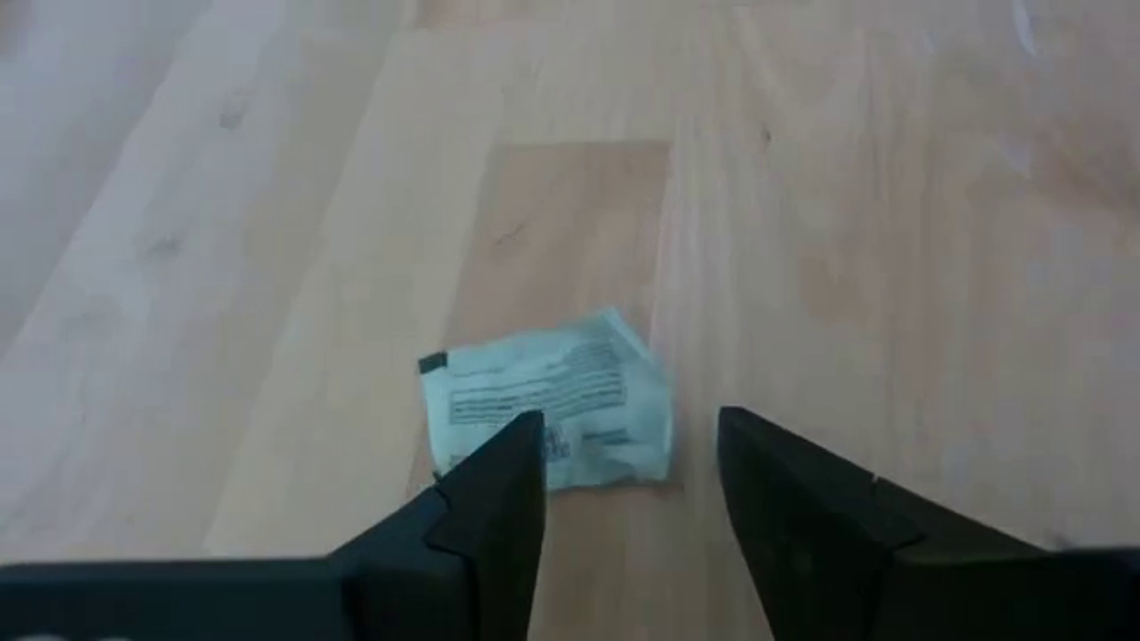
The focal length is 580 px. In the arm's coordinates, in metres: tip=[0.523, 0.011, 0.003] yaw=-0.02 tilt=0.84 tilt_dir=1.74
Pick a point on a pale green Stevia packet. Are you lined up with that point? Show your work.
Pale green Stevia packet: pixel (554, 408)
Going straight down, the gripper lands at: (628, 427)
Offset right in the picture ≈ -0.012 m
Offset up in the picture ≈ 0.003 m
Picture right, in the arm's axes = (cos(yaw), sin(yaw)) = (cos(-0.02), sin(-0.02)) = (1.000, -0.020)
Picture up, in the arm's axes = (-sin(yaw), cos(yaw)) = (0.020, 1.000)
Move = offset right × picture right + offset up × picture up = -0.012 × (1.000, -0.020) + 0.003 × (0.020, 1.000) = (-0.012, 0.003) m
New position = tip + move = (0.523, 0.011) + (-0.012, 0.003) = (0.511, 0.014) m
Length of the move = √((-0.012)² + 0.003²) = 0.012 m
Lined up (within 0.02 m)? 0.012 < 0.02, so yes
